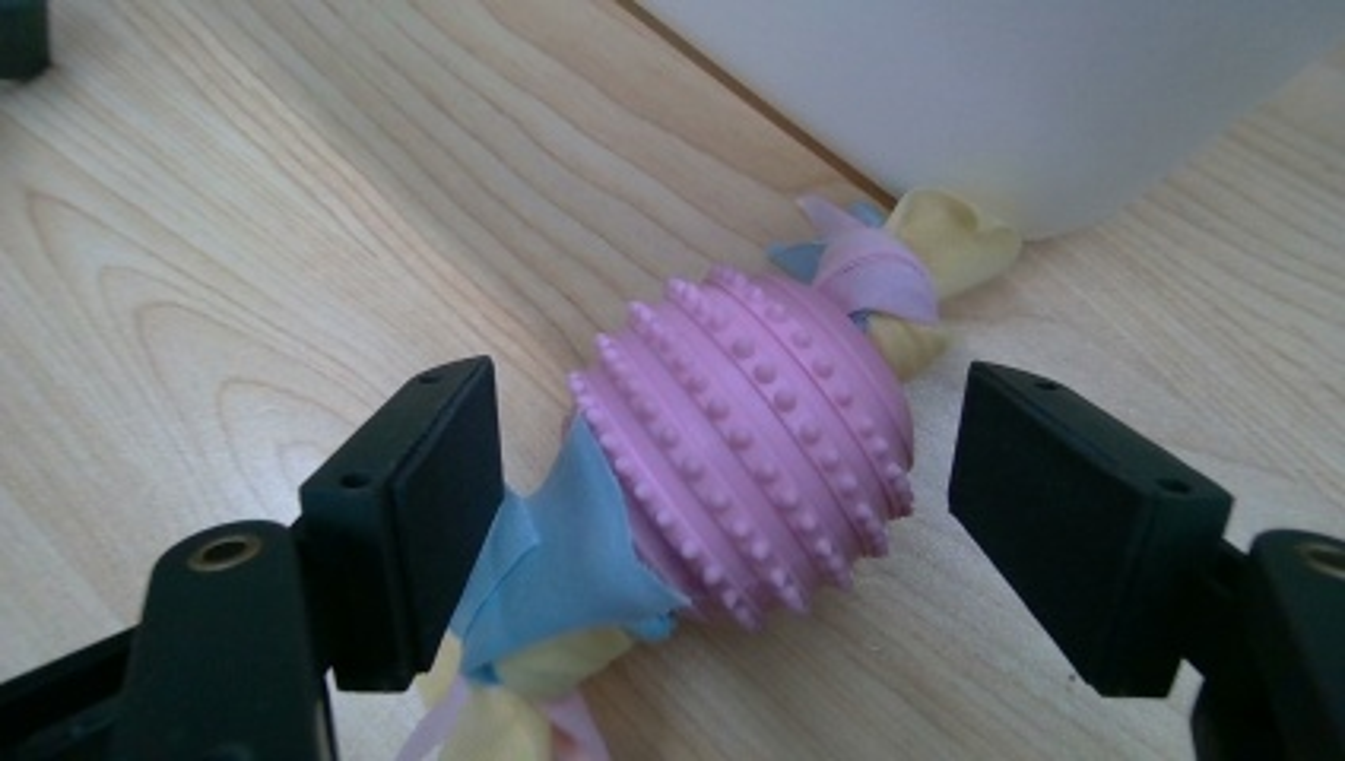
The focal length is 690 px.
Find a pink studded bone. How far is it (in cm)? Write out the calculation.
Position in the image: (740, 397)
Edge pixels: (625, 492), (894, 379)
Apparent size = √((894 - 625)² + (492 - 379)²) = 292 px
Real size ≈ 4.0 cm
Depth = focal length × real size / apparent size = 690 × 4.0 / 292 = 9.5 cm
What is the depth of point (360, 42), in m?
0.176
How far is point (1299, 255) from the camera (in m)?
0.152
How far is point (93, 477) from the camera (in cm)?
14.9
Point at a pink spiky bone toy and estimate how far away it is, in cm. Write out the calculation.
Position in the image: (712, 505)
Edge pixels: (564, 451), (818, 588)
Apparent size = √((818 - 564)² + (588 - 451)²) = 289 px
Real size ≈ 4.1 cm
Depth = focal length × real size / apparent size = 690 × 4.1 / 289 = 9.8 cm
